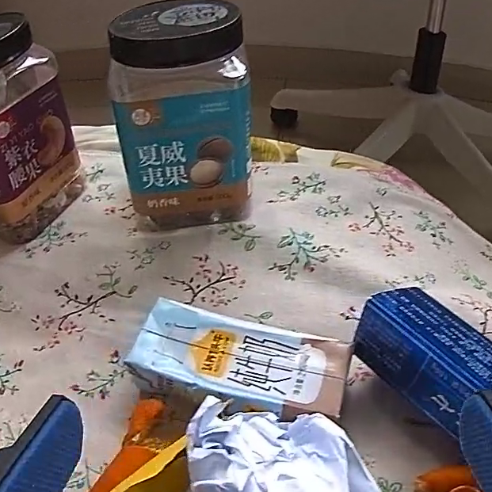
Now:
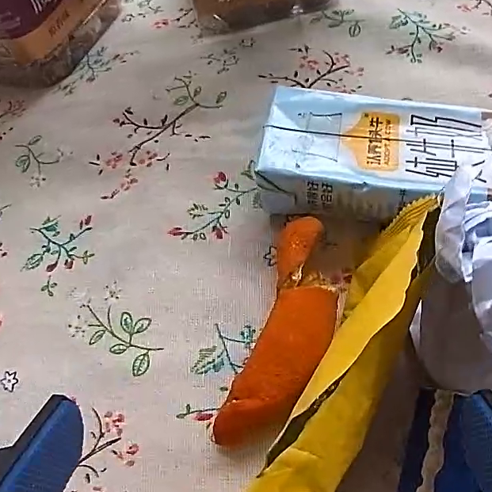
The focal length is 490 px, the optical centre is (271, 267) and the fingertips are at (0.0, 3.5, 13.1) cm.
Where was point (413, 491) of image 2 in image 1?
out of view
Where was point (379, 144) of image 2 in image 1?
[215, 355]
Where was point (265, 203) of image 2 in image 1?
[135, 382]
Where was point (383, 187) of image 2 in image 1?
[207, 388]
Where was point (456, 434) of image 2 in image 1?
out of view
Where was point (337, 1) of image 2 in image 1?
[248, 214]
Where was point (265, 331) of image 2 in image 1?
[107, 470]
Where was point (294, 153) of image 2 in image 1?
[154, 352]
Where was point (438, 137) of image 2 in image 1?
[260, 355]
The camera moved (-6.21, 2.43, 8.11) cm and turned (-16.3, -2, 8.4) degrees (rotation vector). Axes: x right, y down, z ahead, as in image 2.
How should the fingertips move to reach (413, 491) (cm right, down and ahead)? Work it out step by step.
Match in image 1: out of view, so can't triangulate
Depth by eye ≈ 14.2 cm
Right of the camera ≈ 4.6 cm
Down from the camera ≈ 7.3 cm
Offset = (right, down, depth) − fingertips = (4.6, 7.3, 14.2) − (0.0, 3.5, 13.1) = (4.6, 3.8, 1.1) cm
Between the fingers? no
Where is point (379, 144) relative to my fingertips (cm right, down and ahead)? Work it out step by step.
Match in image 1: (215, 355)
Lens distortion: small
Corrected for the turn = (215, 355) rotated by (16.3, 2, -8.4) degrees = (236, 221)
Shift in x = 236 − 379 = -143 px
Pixels from centre = 236 − 271 = -35 px
Depth = (focal length × move right − pixels from centre × move ahead) ÷ shift = (490 × (-6.21) − (-35) × 8.11) ÷ (-143) = (-3042.9 − (-283.85)) ÷ (-143) = -2759.05 ÷ (-143) = 19.3 cm
Right of the camera ≈ 4.4 cm
Down from the camera ≈ -5.0 cm
Offset = (right, down, depth) − fingertips = (4.4, -5.0, 19.3) − (0.0, 3.5, 13.1) = (4.4, -8.5, 6.2) cm
Between the fingers? no
